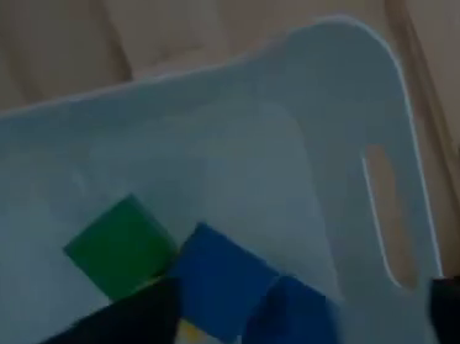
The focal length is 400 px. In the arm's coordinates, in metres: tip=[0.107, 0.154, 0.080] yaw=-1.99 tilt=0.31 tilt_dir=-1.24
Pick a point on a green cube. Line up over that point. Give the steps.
Green cube: pixel (122, 244)
Going straight down, the gripper lands at: (247, 233)
Offset right in the picture: about -0.055 m
Offset up in the picture: about 0.002 m
Picture right, in the arm's axes = (cos(yaw), sin(yaw)) = (cos(-1.99), sin(-1.99)) = (-0.407, -0.913)
Picture up, in the arm's axes = (-sin(yaw), cos(yaw)) = (0.913, -0.407)
Move = offset right * picture right + offset up * picture up = -0.055 * (-0.407, -0.913) + 0.002 * (0.913, -0.407) = (0.024, 0.049) m
Goal = tip + move = (0.107, 0.154) + (0.024, 0.049) = (0.131, 0.203) m
Length of the move = sqrt(0.024^2 + 0.049^2) = 0.055 m
Lined up already (within 0.02 m)? 0.055 >= 0.02, so no
